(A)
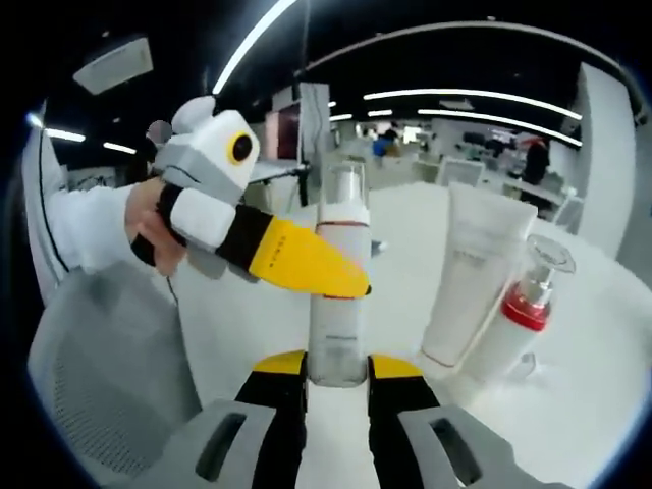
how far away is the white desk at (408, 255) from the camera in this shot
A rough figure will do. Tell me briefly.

About 414 millimetres.

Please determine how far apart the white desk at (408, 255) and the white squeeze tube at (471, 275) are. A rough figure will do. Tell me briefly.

Close to 291 millimetres.

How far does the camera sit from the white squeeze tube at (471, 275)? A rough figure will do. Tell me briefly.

Depth: 127 millimetres.

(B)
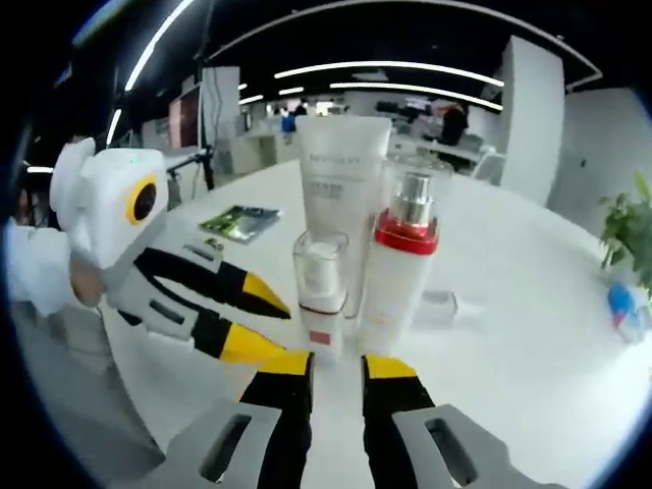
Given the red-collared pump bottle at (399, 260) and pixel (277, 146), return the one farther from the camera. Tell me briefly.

Pixel (277, 146), I'd say.

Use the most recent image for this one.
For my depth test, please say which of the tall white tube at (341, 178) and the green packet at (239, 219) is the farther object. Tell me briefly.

It's the green packet.

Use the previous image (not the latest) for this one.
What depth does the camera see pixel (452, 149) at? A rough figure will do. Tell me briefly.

Around 3197 millimetres.

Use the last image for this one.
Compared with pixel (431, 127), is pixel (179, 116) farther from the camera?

no

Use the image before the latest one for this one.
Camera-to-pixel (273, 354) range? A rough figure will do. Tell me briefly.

Roughly 225 millimetres from the viewpoint.

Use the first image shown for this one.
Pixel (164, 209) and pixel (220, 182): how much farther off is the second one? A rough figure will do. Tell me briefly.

Estimated 49 millimetres.

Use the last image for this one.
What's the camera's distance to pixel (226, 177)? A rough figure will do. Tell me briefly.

Maybe 3165 millimetres.

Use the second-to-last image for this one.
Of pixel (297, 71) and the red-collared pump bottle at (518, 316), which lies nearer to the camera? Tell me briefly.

That's the red-collared pump bottle at (518, 316).

